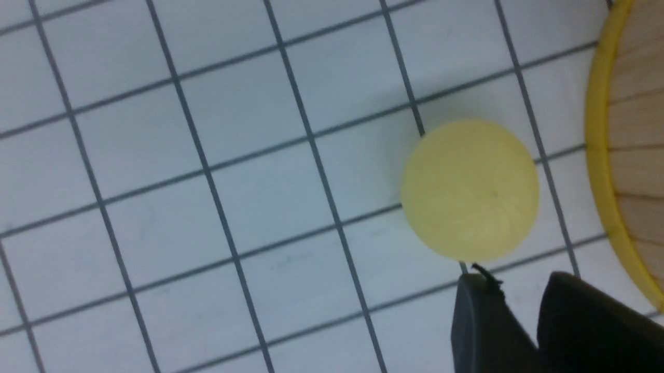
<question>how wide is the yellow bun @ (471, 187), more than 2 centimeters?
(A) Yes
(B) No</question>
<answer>A</answer>
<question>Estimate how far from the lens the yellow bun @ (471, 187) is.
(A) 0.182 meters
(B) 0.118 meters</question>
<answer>A</answer>
